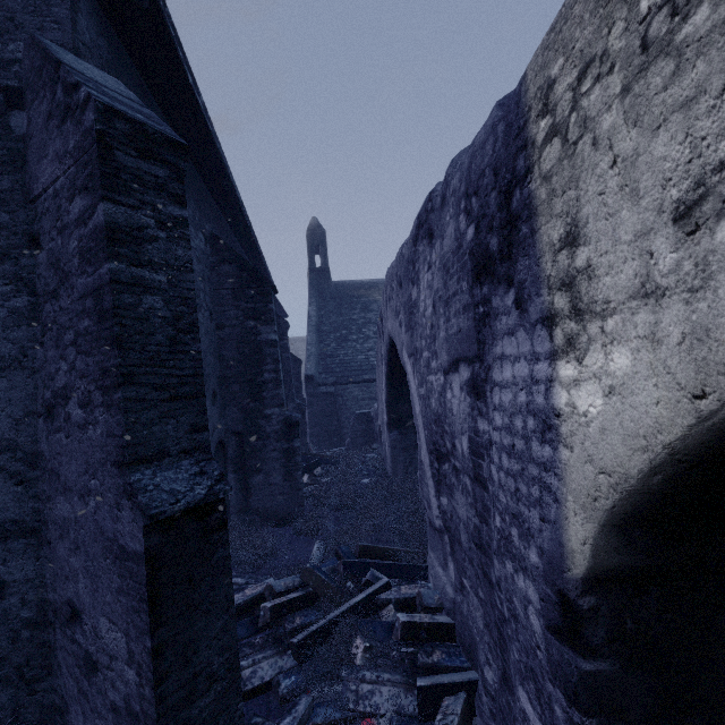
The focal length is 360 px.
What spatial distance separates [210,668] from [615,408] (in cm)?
308

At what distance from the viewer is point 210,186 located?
24.8ft

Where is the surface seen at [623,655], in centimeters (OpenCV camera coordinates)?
(104, 117, 145)

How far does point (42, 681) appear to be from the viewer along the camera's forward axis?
10.2ft

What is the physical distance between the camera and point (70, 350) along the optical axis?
9.52ft

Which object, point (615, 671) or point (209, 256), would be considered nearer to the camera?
point (615, 671)

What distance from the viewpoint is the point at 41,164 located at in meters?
3.09

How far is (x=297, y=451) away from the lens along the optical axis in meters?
7.59

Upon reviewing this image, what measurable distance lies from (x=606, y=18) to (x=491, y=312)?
4.07 feet

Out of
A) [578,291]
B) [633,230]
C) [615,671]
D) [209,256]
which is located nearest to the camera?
[633,230]

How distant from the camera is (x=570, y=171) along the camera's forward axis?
1.28 m

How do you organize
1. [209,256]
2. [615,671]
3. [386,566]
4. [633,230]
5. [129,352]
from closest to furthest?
[633,230] → [615,671] → [129,352] → [386,566] → [209,256]

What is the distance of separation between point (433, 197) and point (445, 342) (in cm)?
133

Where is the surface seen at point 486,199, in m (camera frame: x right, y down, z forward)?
(0.69, -0.90, 2.01)

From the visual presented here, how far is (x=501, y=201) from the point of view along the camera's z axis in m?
1.81

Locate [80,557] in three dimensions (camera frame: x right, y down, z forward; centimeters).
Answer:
(-215, 149, 277)

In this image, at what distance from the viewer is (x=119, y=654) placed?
2.47m

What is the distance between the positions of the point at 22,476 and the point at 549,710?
13.8 feet

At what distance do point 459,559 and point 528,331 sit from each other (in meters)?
2.60

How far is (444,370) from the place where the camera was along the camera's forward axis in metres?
3.11

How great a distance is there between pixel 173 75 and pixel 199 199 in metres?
2.51

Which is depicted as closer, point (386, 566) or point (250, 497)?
point (386, 566)

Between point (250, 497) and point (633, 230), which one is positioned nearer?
point (633, 230)
